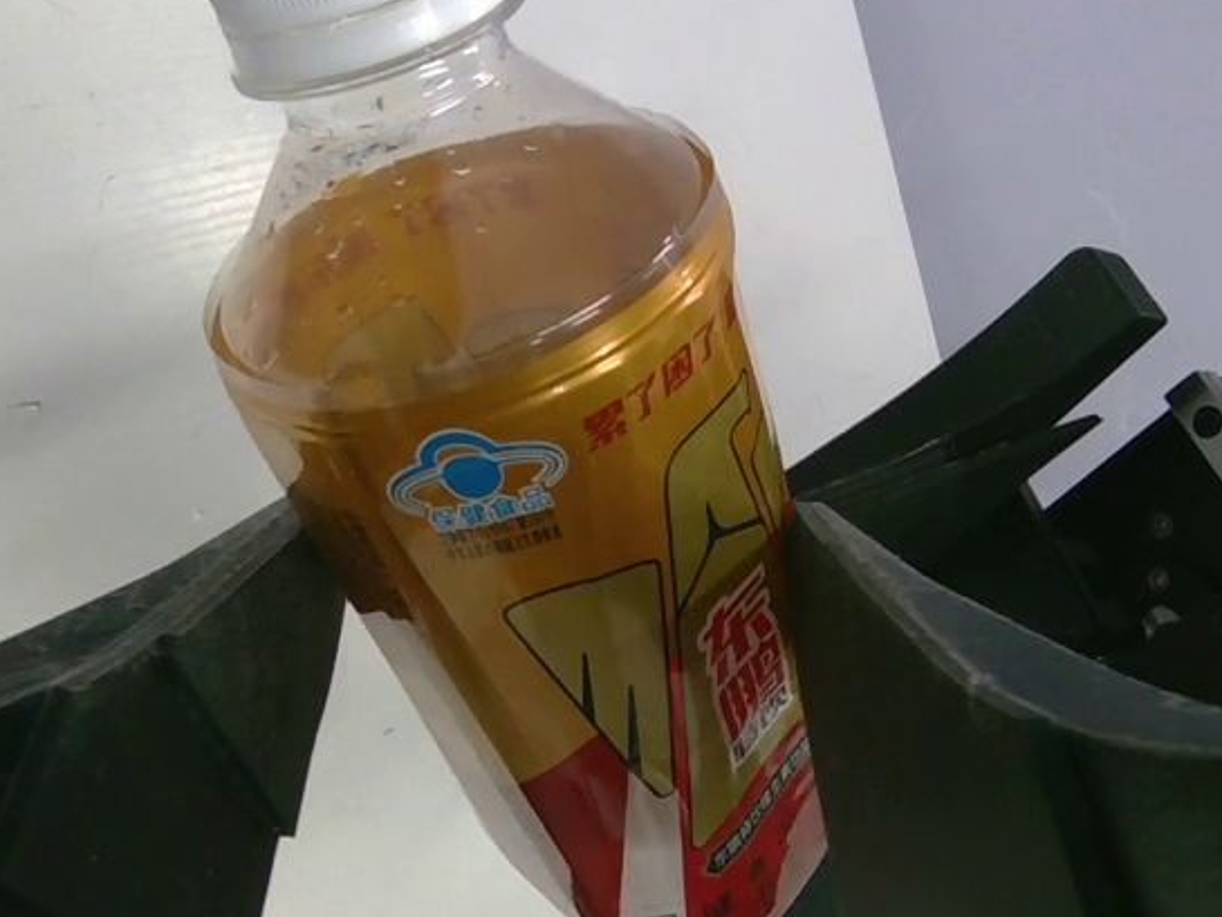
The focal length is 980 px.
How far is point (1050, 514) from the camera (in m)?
0.218
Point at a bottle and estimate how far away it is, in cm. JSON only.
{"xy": [528, 422], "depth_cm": 10.1}
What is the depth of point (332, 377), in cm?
10.3
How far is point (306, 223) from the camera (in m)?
0.110
